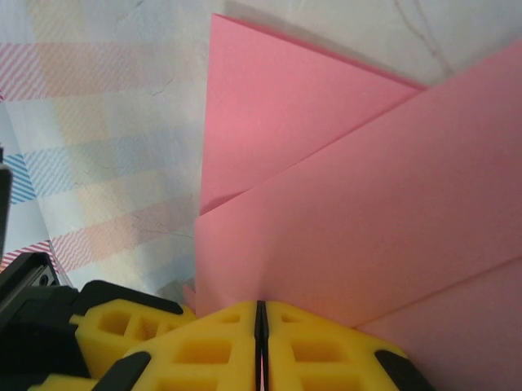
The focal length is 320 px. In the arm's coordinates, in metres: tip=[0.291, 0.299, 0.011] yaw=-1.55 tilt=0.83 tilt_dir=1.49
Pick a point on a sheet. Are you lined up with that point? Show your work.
Sheet: at (342, 212)
Where the gripper would land if lowered vertically: (271, 311)
Offset right in the picture ≈ 0.022 m
Offset up in the picture ≈ 0.040 m
Picture right, in the arm's axes = (cos(yaw), sin(yaw)) = (cos(-1.55), sin(-1.55)) = (0.021, -1.000)
Picture up, in the arm's axes = (-sin(yaw), cos(yaw)) = (1.000, 0.021)
Move = offset right · picture right + offset up · picture up = 0.022 · (0.021, -1.000) + 0.040 · (1.000, 0.021) = (0.040, -0.021) m
New position = tip + move = (0.291, 0.299) + (0.040, -0.021) = (0.331, 0.278) m
Length of the move = √(0.040² + (-0.021)²) = 0.045 m
Lined up (within 0.02 m)? 0.045 ≥ 0.02, so no
